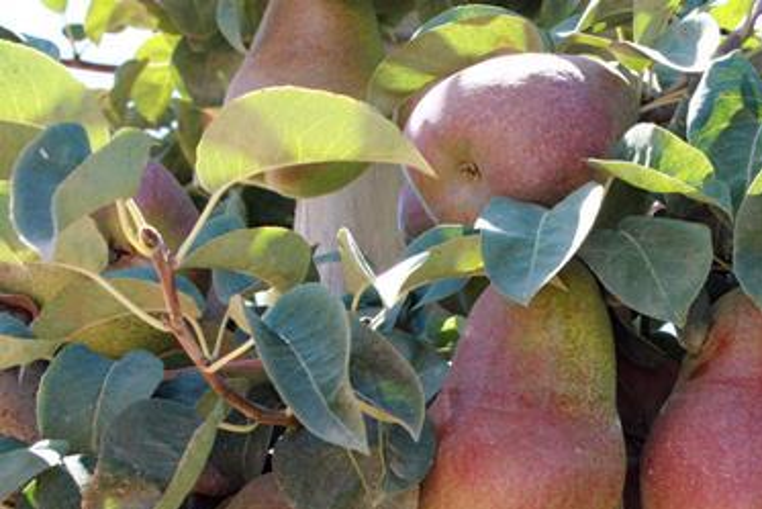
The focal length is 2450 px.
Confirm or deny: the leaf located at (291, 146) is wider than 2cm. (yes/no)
Yes.
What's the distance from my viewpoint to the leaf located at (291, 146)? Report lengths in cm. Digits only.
76.0
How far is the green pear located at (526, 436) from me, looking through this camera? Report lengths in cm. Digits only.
78.7
